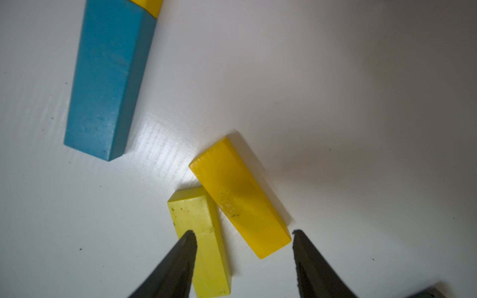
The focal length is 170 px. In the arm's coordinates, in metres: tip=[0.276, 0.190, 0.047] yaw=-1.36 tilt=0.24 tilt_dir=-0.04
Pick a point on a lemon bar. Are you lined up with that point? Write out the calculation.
Lemon bar: at (198, 219)
Going straight down, the gripper lands at: (240, 211)
Error right in the image ≈ -0.031 m
Error up in the image ≈ -0.005 m
Image right, in the arm's axes = (cos(yaw), sin(yaw)) = (cos(-1.36), sin(-1.36)) = (0.209, -0.978)
Image up, in the arm's axes = (-sin(yaw), cos(yaw)) = (0.978, 0.209)
Move = error right · image right + error up · image up = -0.031 · (0.209, -0.978) + (-0.005) · (0.978, 0.209) = (-0.011, 0.029) m
New position = tip + move = (0.276, 0.190) + (-0.011, 0.029) = (0.265, 0.219) m
Distance to move = √((-0.011)² + 0.029²) = 0.031 m
Lined up (within 0.02 m)? 0.031 ≥ 0.02, so no
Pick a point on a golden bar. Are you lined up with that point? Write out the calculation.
Golden bar: at (240, 203)
Going straight down, the gripper lands at: (240, 211)
Error right in the image ≈ 0.000 m
Error up in the image ≈ 0.007 m
Image right, in the arm's axes = (cos(yaw), sin(yaw)) = (cos(-1.36), sin(-1.36)) = (0.209, -0.978)
Image up, in the arm's axes = (-sin(yaw), cos(yaw)) = (0.978, 0.209)
Move = error right · image right + error up · image up = 0.000 · (0.209, -0.978) + 0.007 · (0.978, 0.209) = (0.007, 0.001) m
New position = tip + move = (0.276, 0.190) + (0.007, 0.001) = (0.283, 0.191) m
Distance to move = √(0.007² + 0.001²) = 0.007 m
Lined up (within 0.02 m)? 0.007 < 0.02, so yes
